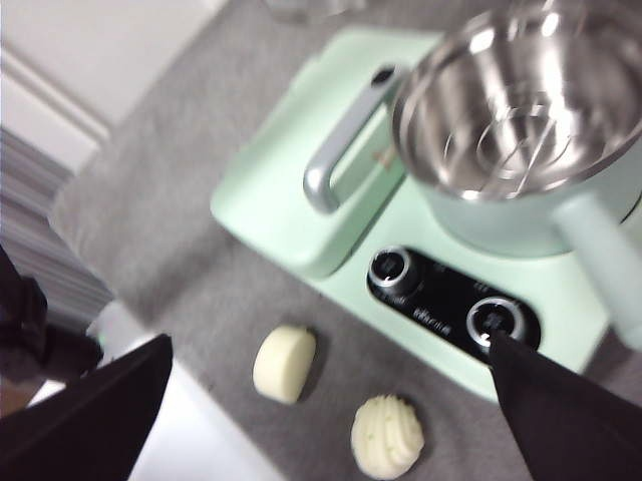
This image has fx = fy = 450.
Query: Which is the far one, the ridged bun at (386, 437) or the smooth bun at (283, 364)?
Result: The smooth bun
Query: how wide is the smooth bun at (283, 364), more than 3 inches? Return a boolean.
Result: False
